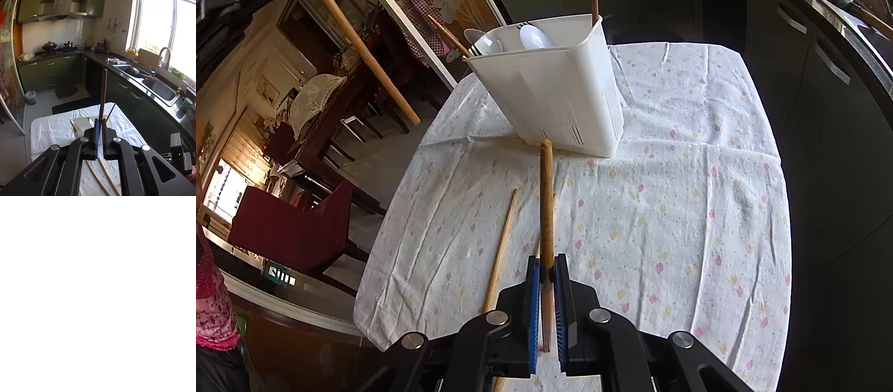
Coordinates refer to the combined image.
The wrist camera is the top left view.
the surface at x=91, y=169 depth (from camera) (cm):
31.0
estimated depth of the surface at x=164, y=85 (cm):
86.7
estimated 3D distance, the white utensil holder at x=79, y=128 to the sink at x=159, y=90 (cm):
102.1
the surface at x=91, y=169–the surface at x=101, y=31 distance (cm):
229.1
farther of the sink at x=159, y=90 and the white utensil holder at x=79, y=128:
sink
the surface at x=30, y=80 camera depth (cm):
144.0
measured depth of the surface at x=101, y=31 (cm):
171.8
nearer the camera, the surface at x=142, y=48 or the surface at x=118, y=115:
surface at x=118, y=115
